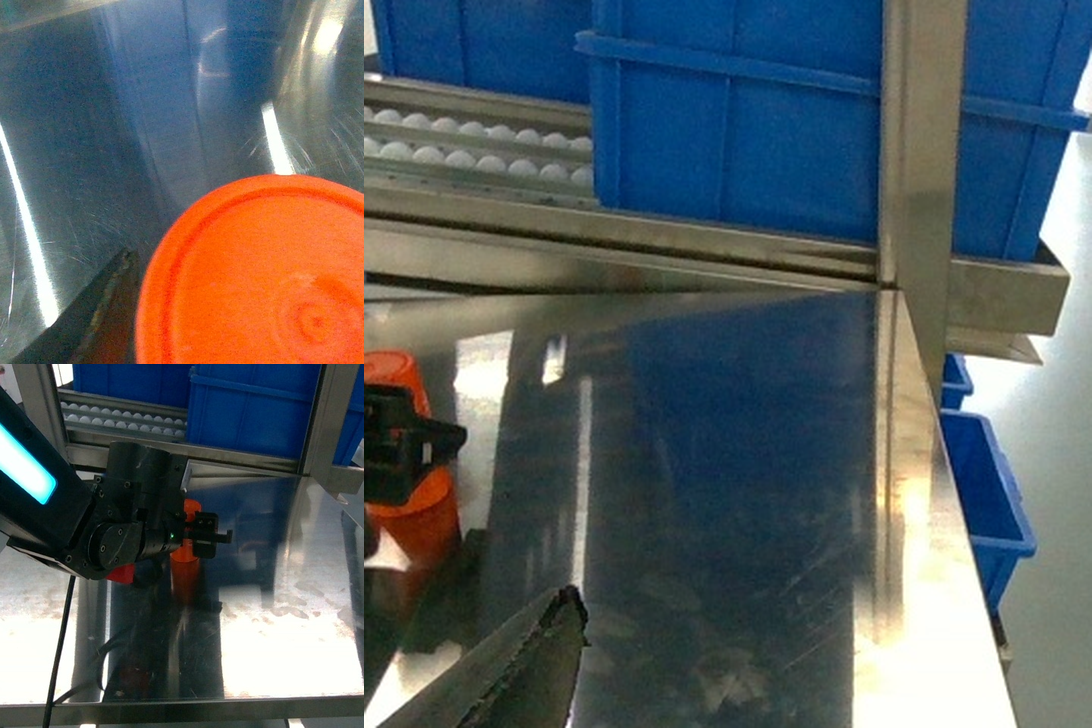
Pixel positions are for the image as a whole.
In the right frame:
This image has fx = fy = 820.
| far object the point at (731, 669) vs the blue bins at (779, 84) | The blue bins at (779, 84). |
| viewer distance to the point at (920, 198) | 71.8 cm. |
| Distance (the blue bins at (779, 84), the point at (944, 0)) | 18.7 cm. |
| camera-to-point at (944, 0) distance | 64.7 cm. |
